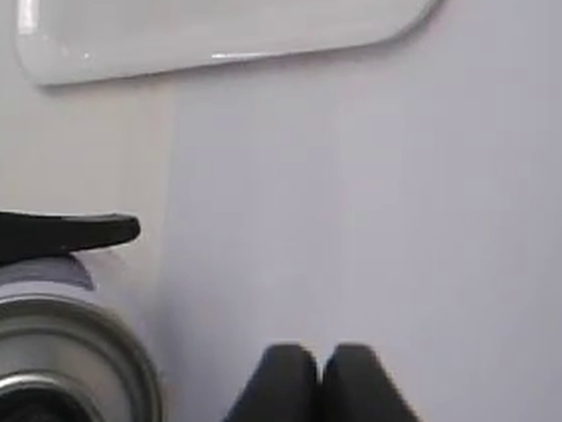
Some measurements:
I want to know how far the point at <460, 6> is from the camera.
28.7 cm
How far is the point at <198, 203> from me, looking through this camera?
36.8 cm
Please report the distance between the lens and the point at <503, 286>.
27.3 cm
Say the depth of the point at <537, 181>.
26.7 cm
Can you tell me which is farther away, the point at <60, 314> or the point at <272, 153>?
the point at <272, 153>
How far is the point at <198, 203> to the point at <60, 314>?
13.0 cm
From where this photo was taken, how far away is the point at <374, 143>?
30.9 cm
